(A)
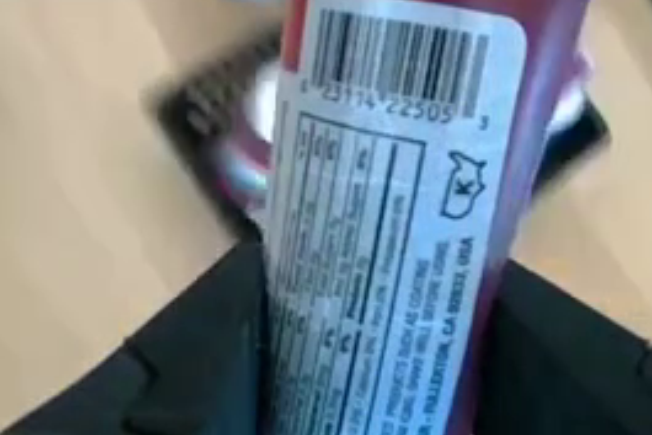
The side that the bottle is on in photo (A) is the right.
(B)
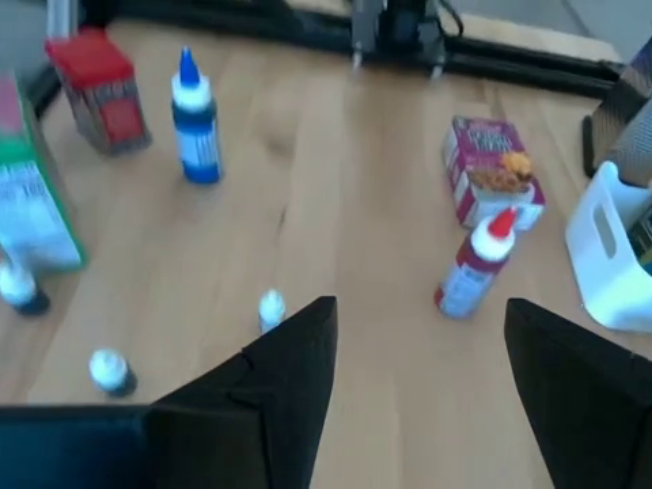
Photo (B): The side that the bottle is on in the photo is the right.
